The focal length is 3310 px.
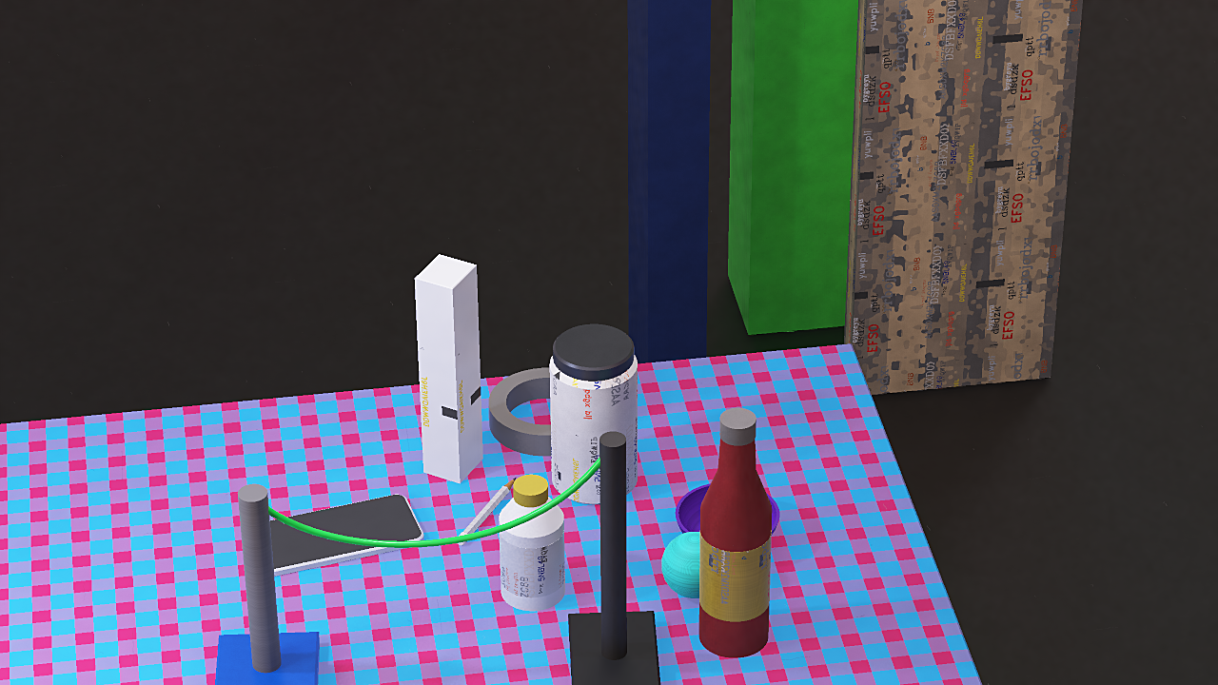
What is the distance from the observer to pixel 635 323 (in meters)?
4.505

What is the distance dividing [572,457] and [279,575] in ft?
0.928

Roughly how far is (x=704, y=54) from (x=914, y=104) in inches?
13.11

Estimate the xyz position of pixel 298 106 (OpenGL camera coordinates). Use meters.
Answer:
(-0.493, 0.375, -5.258)

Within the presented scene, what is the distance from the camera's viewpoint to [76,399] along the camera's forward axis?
4.601 metres

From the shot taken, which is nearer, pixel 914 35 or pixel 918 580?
pixel 918 580

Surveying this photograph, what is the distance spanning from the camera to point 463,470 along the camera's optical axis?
3.036 m

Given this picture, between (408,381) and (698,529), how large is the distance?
1.705 metres

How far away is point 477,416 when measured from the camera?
3.031m

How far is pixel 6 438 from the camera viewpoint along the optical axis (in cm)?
310.0

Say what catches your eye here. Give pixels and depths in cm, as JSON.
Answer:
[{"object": "pencil", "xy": [487, 510], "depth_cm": 299.1}, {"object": "bottle", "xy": [532, 549], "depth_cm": 284.6}]

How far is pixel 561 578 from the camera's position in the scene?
9.466 feet

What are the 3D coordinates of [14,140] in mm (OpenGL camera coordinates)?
(-928, 316, -5176)

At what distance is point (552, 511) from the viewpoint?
284.9cm

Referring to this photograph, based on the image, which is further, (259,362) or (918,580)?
(259,362)

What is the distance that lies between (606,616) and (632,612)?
3.15 inches

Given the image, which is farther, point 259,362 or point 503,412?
point 259,362

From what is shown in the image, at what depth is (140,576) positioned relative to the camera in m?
2.928
